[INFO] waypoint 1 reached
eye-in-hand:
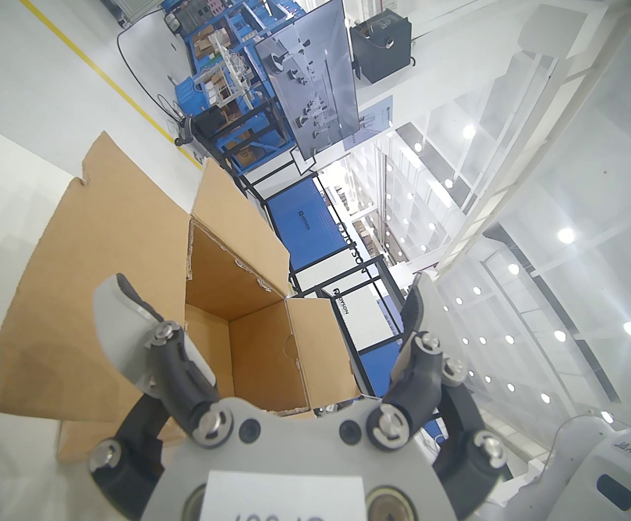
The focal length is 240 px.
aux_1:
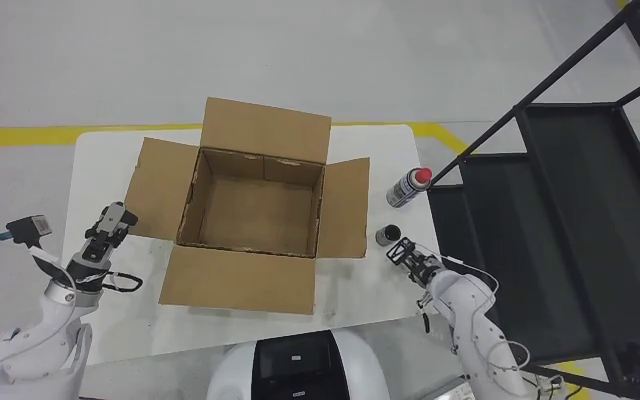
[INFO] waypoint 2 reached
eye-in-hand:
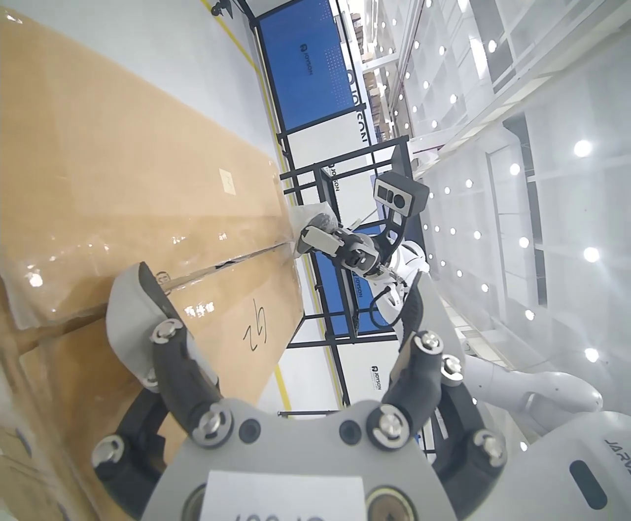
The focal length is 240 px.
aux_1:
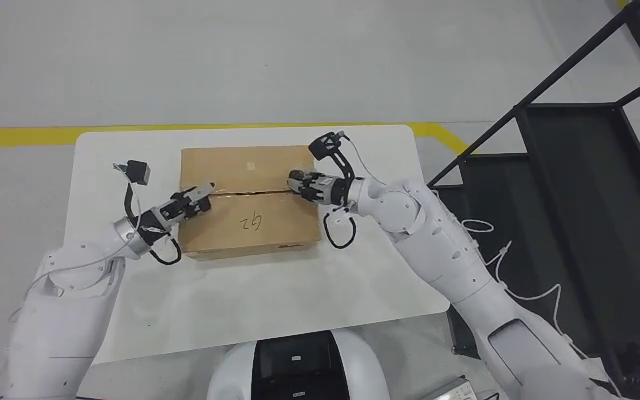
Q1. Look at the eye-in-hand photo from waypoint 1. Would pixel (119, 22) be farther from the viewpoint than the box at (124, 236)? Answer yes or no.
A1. Yes.

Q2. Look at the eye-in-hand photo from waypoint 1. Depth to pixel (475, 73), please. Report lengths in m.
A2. Approximately 3.18 m.

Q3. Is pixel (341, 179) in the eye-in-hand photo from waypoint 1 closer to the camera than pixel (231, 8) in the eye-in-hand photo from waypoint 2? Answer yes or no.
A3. No.

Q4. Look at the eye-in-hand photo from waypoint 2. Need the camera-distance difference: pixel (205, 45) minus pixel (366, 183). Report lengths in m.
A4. Approximately -1.19 m.

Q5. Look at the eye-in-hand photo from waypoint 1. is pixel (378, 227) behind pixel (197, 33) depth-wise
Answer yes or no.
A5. Yes.

